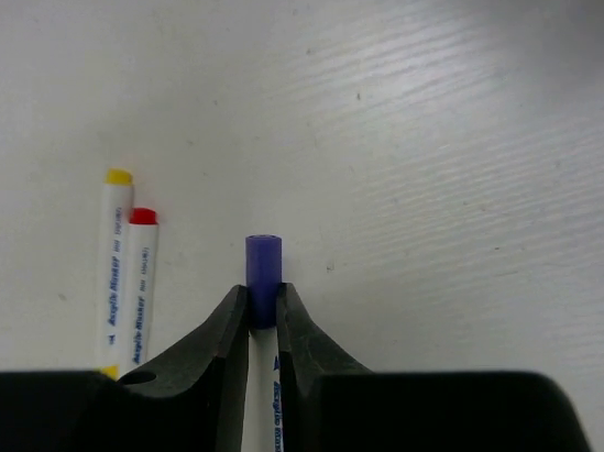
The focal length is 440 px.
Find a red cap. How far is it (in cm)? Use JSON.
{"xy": [142, 217], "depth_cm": 19.7}
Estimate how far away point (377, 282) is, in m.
0.18
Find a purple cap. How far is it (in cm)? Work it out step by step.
Pixel: (264, 278)
Edge pixels: (263, 235), (263, 328)
Span in pixels = 328 − 235 = 93 px
Real span ≈ 3.2 cm
Distance = focal length × real span ÷ span in pixels = 440 × 3.2 ÷ 93 = 15.1 cm
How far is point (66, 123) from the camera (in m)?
0.21
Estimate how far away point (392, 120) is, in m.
0.18
